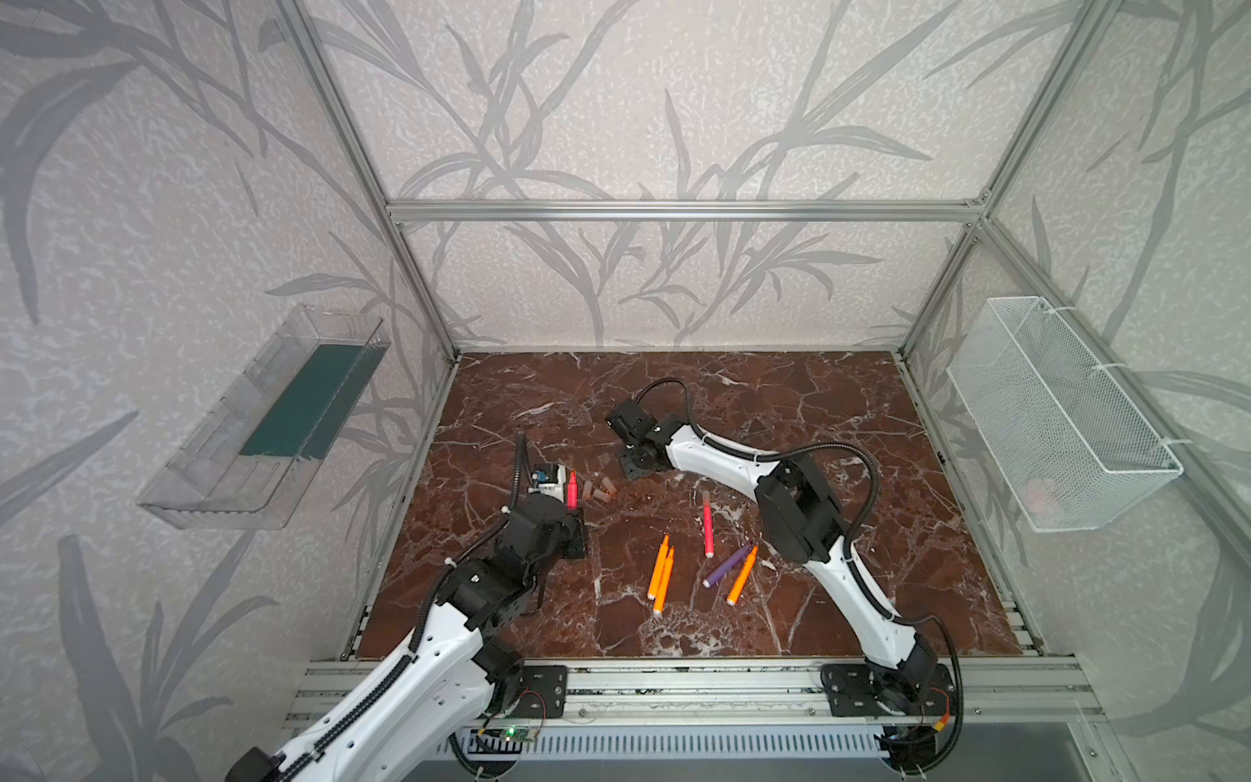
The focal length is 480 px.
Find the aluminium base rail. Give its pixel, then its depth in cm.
(535, 693), 74.5 cm
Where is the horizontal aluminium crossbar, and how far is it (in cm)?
(939, 212), 96.8 cm
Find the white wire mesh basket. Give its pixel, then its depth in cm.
(1090, 463), 61.4 cm
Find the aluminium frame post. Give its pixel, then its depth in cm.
(338, 101), 80.0 cm
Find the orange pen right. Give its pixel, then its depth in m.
(737, 588), 0.849 m
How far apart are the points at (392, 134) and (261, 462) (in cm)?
60.3
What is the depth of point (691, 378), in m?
1.183
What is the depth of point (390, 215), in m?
0.951
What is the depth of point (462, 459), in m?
1.034
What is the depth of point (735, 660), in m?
0.793
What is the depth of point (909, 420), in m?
1.105
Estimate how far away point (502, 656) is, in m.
0.665
